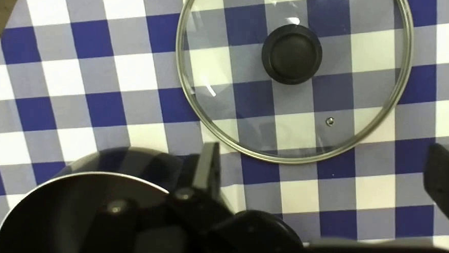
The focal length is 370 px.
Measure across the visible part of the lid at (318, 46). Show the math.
True size ≈ 24.8 cm
Endpoints: (176, 46), (412, 46)
Apparent size = 412 − 176 = 236 px
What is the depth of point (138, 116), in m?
0.438
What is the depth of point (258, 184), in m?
0.445
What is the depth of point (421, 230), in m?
0.442
